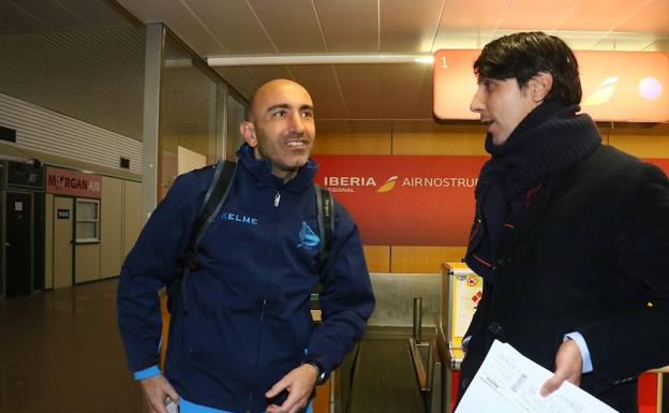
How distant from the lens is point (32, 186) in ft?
31.0

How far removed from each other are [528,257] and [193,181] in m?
0.94

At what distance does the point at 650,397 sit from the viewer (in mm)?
2875

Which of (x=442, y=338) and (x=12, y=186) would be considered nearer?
(x=442, y=338)

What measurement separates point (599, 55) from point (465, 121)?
3.66ft

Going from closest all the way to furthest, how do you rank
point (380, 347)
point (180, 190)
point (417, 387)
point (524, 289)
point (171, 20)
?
point (524, 289), point (180, 190), point (171, 20), point (417, 387), point (380, 347)

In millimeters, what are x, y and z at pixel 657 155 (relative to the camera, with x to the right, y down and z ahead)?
(4851, -772, 7398)

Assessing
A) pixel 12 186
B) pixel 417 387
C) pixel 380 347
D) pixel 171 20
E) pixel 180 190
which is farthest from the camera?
pixel 12 186

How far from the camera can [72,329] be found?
6828 mm

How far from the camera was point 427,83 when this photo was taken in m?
5.62

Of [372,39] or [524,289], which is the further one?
[372,39]

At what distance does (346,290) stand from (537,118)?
2.41ft

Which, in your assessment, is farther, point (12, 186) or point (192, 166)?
point (12, 186)

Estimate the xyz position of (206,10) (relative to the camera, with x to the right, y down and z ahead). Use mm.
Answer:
(-990, -1516, 3811)

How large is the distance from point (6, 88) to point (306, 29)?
260 inches

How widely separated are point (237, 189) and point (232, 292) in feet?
1.02

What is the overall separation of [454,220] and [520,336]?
6.63 m

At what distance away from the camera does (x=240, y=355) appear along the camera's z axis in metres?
1.36

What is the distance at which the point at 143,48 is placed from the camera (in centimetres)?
539

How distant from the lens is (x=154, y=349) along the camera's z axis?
56.6 inches

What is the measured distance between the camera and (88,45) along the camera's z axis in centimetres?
531

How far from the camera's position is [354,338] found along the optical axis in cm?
148

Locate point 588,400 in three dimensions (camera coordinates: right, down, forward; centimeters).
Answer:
(45, 34, 87)
